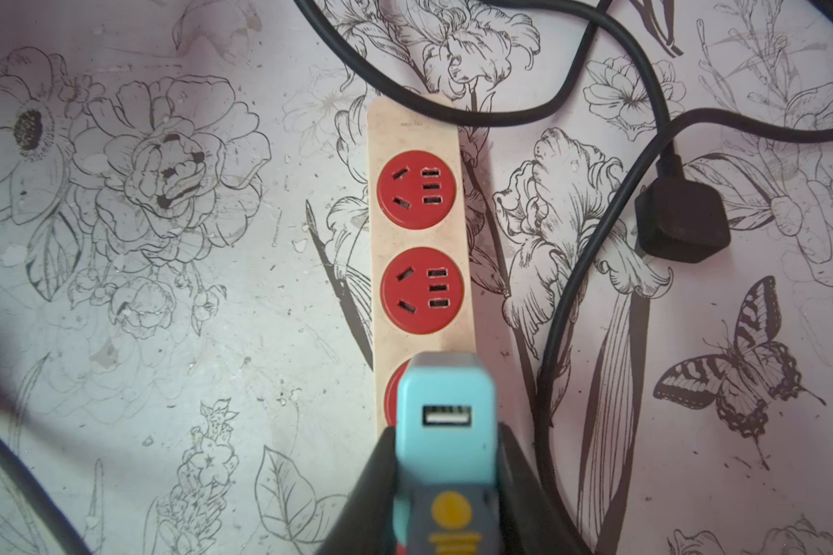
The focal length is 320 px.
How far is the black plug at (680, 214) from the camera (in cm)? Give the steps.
Physical span ≈ 4.2 cm
Edge pixels: (647, 252), (708, 185)
Span in the image = √((708 − 647)² + (252 − 185)²) = 91 px
Distance = focal length × physical span / span in the image = 320 × 4.2 / 91 = 14.8 cm
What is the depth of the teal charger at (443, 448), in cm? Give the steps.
Physical span ≈ 2.5 cm
Edge pixels: (395, 447), (496, 451)
Span in the image = √((496 − 395)² + (451 − 447)²) = 101 px
Distance = focal length × physical span / span in the image = 320 × 2.5 / 101 = 7.9 cm
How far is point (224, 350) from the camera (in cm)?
16.4
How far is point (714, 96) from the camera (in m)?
0.21
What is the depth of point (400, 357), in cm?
14.0
